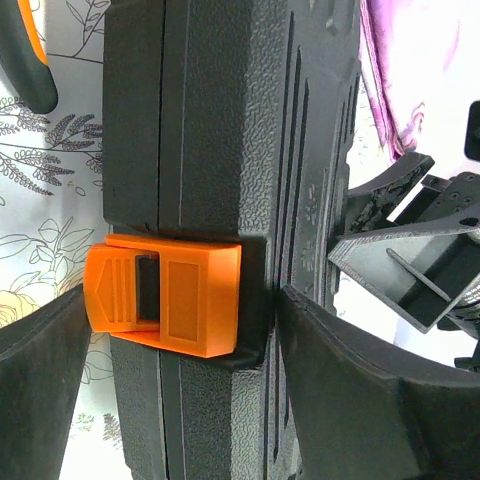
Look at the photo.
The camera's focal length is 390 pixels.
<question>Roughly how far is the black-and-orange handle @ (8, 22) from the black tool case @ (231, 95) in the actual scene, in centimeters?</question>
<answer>7.7cm</answer>
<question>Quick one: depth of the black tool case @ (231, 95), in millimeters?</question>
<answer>114mm</answer>
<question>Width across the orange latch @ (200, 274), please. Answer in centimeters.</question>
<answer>3.7cm</answer>
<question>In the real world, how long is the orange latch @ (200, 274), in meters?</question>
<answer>0.052m</answer>
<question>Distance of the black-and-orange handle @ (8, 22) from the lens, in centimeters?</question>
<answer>12.4cm</answer>
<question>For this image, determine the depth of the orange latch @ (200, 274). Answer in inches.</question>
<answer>4.8in</answer>
